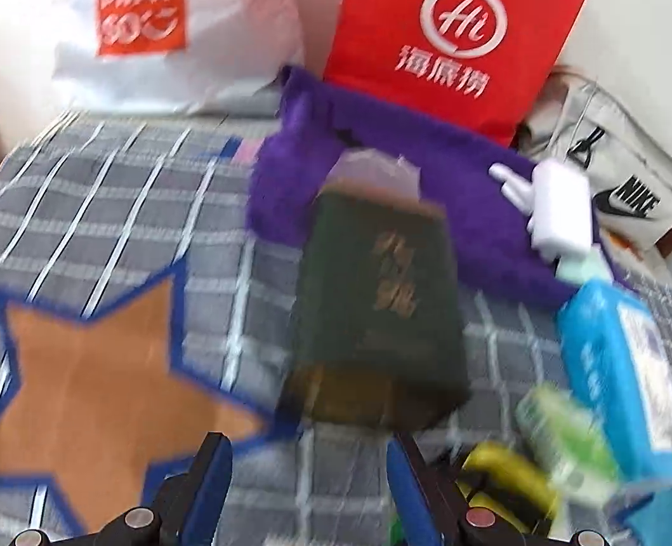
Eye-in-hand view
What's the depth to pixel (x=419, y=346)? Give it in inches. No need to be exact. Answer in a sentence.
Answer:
The estimated depth of pixel (x=419, y=346) from the camera is 6 in.
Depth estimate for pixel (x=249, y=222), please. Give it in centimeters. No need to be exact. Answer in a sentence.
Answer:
The z-distance from the camera to pixel (x=249, y=222) is 25 cm.
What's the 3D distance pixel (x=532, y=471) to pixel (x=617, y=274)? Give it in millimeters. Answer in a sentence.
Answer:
The straight-line distance between pixel (x=532, y=471) and pixel (x=617, y=274) is 270 mm.
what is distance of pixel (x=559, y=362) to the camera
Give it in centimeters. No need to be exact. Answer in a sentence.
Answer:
The range from the camera to pixel (x=559, y=362) is 26 cm.
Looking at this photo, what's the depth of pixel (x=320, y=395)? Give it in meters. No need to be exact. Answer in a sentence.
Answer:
The camera is separated from pixel (x=320, y=395) by 0.16 m.
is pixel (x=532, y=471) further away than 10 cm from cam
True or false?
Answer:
True
